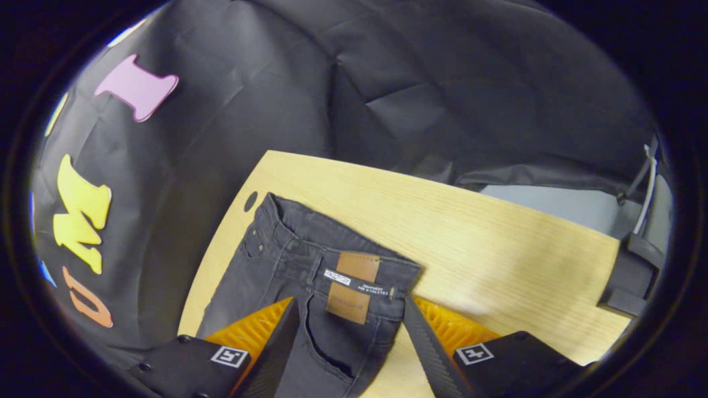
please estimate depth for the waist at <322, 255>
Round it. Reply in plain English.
Maybe 17cm.

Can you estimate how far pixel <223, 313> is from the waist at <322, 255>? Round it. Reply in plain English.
They're about 26cm apart.

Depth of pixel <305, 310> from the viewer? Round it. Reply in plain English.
Maybe 15cm.

